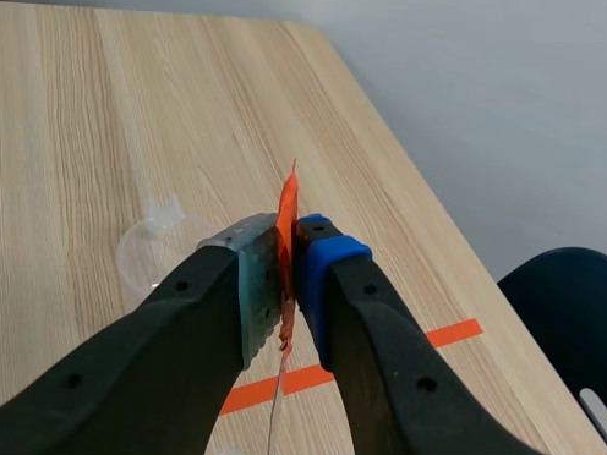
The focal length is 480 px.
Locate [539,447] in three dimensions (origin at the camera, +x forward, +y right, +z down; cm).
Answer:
(47.4, 24.2, 22.6)

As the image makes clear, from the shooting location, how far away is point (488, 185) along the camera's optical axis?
107.1cm

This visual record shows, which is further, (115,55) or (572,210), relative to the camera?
(572,210)

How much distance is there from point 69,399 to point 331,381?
1.410ft

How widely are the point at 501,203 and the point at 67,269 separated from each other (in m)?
0.935

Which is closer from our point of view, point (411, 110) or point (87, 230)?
point (87, 230)

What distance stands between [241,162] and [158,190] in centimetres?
11.6

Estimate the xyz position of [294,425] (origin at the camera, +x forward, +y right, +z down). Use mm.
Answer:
(433, -8, 178)

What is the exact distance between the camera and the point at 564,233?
110.6 centimetres

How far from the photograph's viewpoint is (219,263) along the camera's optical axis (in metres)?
0.098

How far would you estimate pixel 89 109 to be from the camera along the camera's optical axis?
24.65 inches

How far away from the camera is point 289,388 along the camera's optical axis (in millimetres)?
454

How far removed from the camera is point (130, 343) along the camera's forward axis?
0.236 ft

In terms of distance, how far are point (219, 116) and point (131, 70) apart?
0.481 feet

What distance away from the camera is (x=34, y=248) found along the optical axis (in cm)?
48.5

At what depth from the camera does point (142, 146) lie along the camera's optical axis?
1.993 ft

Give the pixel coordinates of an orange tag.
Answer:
(288, 208)

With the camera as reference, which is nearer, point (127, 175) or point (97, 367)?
point (97, 367)
